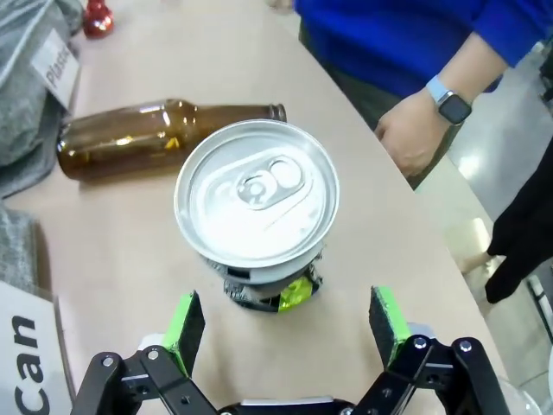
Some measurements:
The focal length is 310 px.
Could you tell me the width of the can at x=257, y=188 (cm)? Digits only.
5.4

